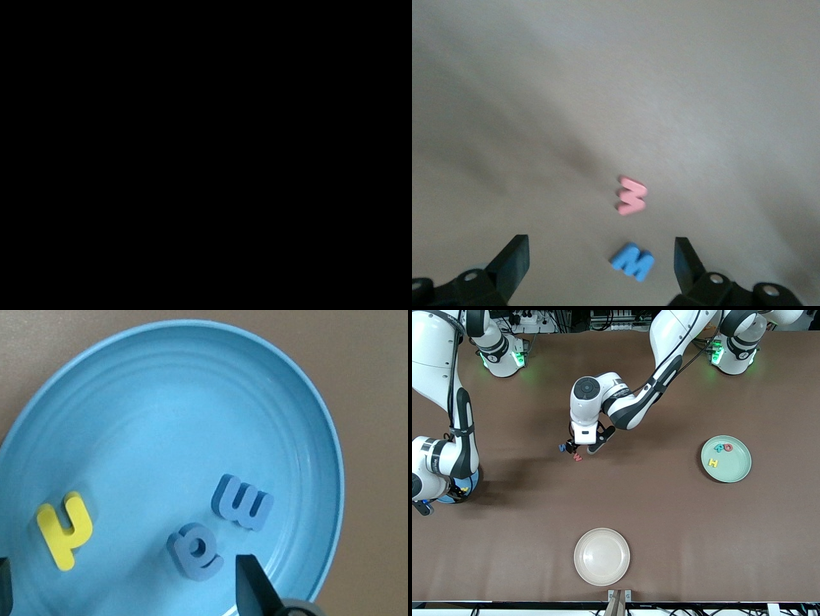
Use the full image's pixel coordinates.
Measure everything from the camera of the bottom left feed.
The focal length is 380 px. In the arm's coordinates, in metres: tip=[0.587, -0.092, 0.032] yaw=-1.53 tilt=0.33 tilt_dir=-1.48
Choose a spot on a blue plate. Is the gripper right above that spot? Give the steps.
Blue plate: pixel (128, 441)
Spot straight below the gripper: (106, 531)
Error right in the picture ≈ 0.013 m
Error up in the picture ≈ 0.047 m
Picture right, in the arm's axes = (cos(yaw), sin(yaw)) = (cos(-1.53), sin(-1.53)) = (0.041, -0.999)
Picture up, in the arm's axes = (-sin(yaw), cos(yaw)) = (0.999, 0.041)
Move = error right × picture right + error up × picture up = 0.013 × (0.041, -0.999) + 0.047 × (0.999, 0.041) = (0.047, -0.011) m
New position = tip + move = (0.587, -0.092) + (0.047, -0.011) = (0.634, -0.103) m
Length of the move = √(0.047² + (-0.011)²) = 0.048 m
Lined up (within 0.02 m)? 0.048 ≥ 0.02, so no
